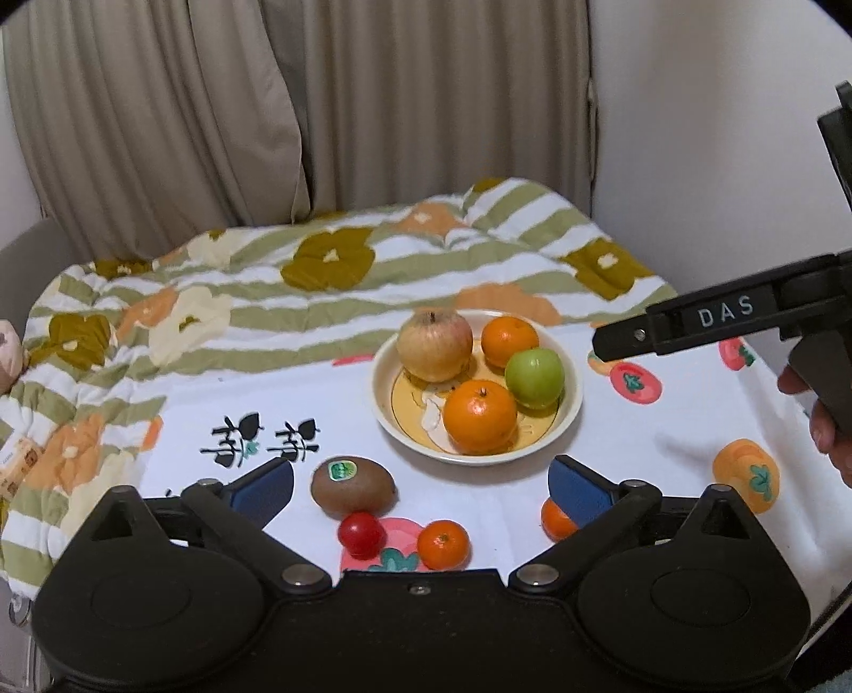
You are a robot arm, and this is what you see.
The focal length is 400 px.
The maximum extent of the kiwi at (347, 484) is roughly 65 millimeters.
